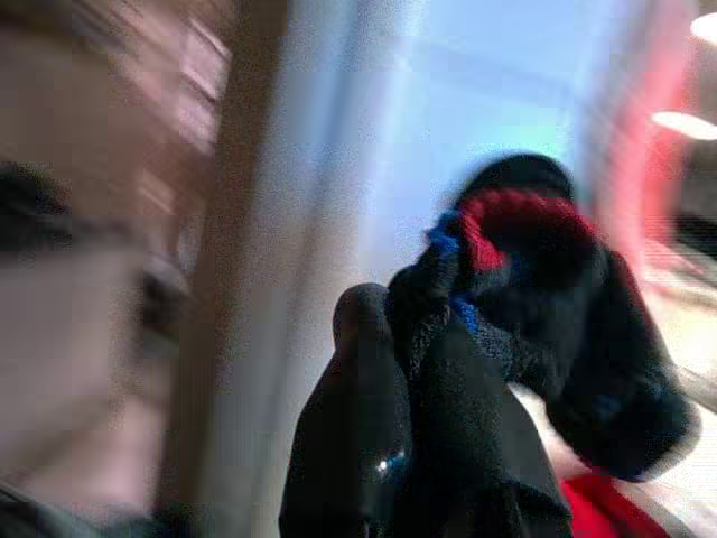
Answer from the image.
Looking through the camera, the spot at pixel [14, 279] is about 84.2 cm away.
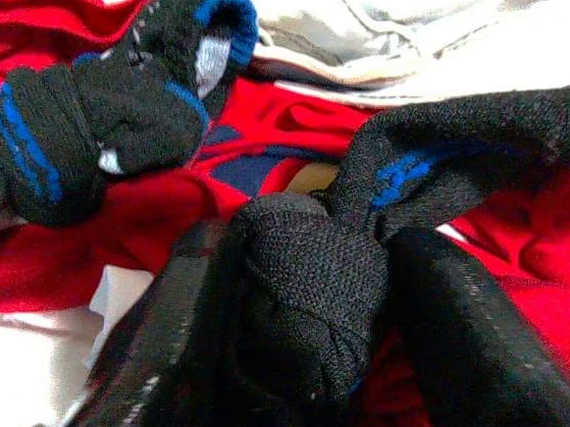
Looking through the camera, the black sock at [310, 286] is about 7.9 cm away.
